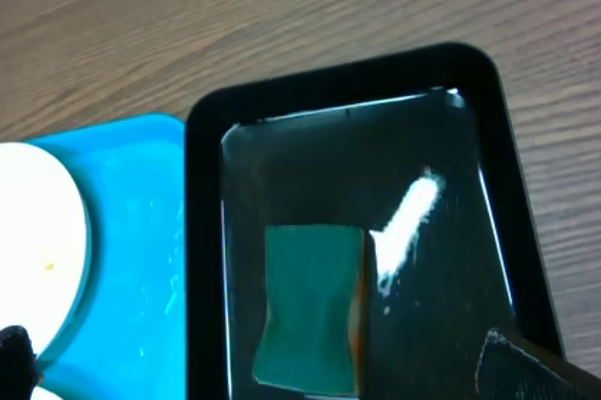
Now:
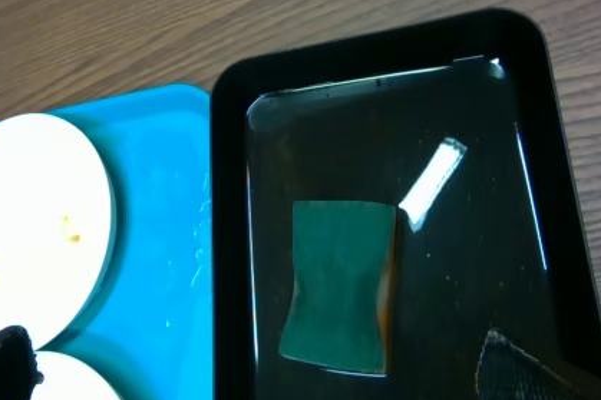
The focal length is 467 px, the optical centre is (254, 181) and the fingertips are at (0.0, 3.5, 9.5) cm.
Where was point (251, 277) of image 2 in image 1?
[225, 303]
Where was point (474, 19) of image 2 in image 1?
[433, 53]
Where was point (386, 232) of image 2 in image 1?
[355, 256]
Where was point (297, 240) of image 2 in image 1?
[269, 264]
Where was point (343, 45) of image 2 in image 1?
[314, 76]
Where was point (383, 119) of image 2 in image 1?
[352, 147]
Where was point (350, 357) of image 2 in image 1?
[323, 381]
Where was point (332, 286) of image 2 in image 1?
[304, 310]
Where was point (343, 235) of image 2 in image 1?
[314, 259]
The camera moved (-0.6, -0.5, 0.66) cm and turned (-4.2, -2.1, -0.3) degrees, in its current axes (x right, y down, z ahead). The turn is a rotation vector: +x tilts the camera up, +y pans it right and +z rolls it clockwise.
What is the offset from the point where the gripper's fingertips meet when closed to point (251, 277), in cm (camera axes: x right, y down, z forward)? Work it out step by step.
In image 1: (225, 303)
Lens distortion: small
Without the rotation = (225, 303) rotated by (4.2, 2.1, 0.3) degrees = (242, 267)
Disparity in y = 267 - 277 = -10 px
Pixels from centre = 267 - 181 = 86 px
Depth = (focal length × move down - pixels from centre × move ahead) / disparity = (467 × (-0.5) - 86 × 0.66) / (-10) = (-233.5 - 56.76) / (-10) = -290.26 / (-10) = 29.0 cm
Right of the camera = (x - centre x) × depth / focal length = (251 - 254) × 29.0 / 467 = -0.2 cm
Down from the camera = (y - centre y) × depth / focal length = (277 - 181) × 29.0 / 467 = 6.0 cm
Offset = (right, down, depth) - fingertips = (-0.2, 6.0, 29.0) - (0.0, 3.5, 9.5) = (-0.2, 2.5, 19.5) cm
Would closing now pinch that exact spot? no
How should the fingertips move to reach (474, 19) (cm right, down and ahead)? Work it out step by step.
In image 1: (433, 53)
Lens distortion: small
Without the rotation = (433, 53) rotated by (4.2, 2.1, 0.3) degrees = (458, 14)
Disparity in x = 458 - 474 = -16 px
Pixels from centre = 458 - 254 = 204 px
Depth = (focal length × move right - pixels from centre × move ahead) / disparity = (467 × (-0.6) - 204 × 0.66) / (-16) = (-280.2 - 134.64) / (-16) = -414.84 / (-16) = 25.9 cm
Right of the camera ≈ 12.3 cm
Down from the camera ≈ -9.1 cm
Offset = (right, down, depth) - fingertips = (12.3, -9.1, 25.9) - (0.0, 3.5, 9.5) = (12.3, -12.6, 16.4) cm
Would closing now pinch that exact spot? no
